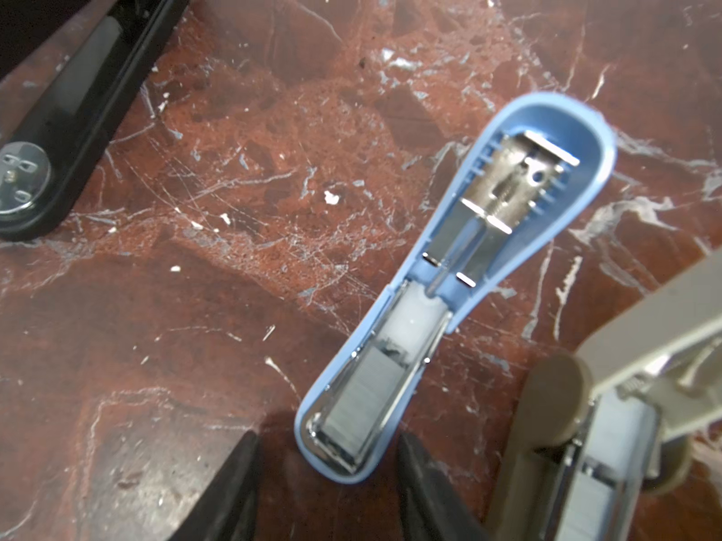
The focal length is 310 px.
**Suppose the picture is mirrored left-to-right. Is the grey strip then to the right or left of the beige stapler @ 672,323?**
right

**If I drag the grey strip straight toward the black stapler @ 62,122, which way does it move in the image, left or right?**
left

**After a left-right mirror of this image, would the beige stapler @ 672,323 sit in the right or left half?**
left

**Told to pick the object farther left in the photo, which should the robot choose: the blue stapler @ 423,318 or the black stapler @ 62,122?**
the black stapler

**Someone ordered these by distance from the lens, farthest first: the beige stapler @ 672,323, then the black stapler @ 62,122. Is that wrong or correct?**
wrong

